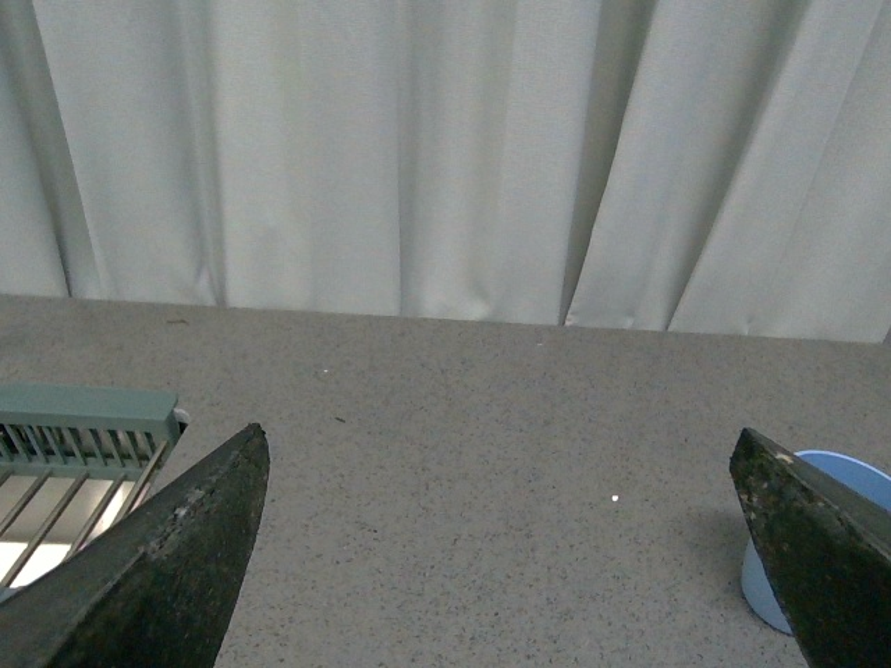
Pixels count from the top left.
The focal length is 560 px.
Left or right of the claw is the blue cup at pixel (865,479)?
Right.
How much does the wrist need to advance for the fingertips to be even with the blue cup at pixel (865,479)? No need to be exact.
18 centimeters.
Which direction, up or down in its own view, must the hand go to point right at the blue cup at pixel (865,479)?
Down.
